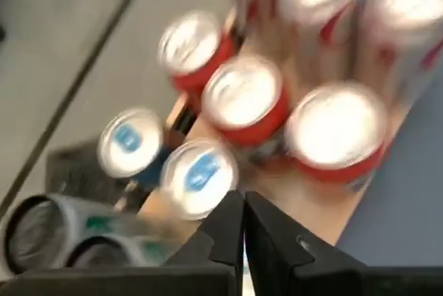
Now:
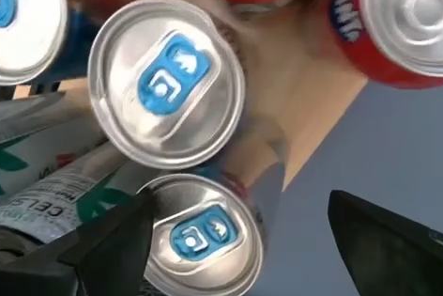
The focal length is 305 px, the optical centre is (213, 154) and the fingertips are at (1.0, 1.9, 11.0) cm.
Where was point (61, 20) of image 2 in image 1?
[154, 152]
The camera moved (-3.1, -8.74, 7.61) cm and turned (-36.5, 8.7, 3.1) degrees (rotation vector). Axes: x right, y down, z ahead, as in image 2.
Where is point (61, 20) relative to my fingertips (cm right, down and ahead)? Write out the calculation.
Same point in image 1: (154, 152)
Lens distortion: small
With the camera's turn undone = (154, 152) rotated by (36.5, -8.7, -3.1) degrees = (74, -75)
Disparity in y = -75 - 20 = -95 px
Pixels from centre = -75 - 154 = -229 px
Depth = (focal length * move down - pixels from centre * move ahead) / disparity = (305 * (-8.74) - (-229) * 7.61) / (-95) = (-2665.7 - (-1742.69)) / (-95) = -923.01 / (-95) = 9.7 cm
Right of the camera ~ -5.0 cm
Down from the camera ~ -4.4 cm
From the fingertips = (right, down, depth) - fingertips = (-5.0, -4.4, 9.7) - (1.0, 1.9, 11.0) = (-6.0, -6.3, -1.3) cm
Between the fingers? no
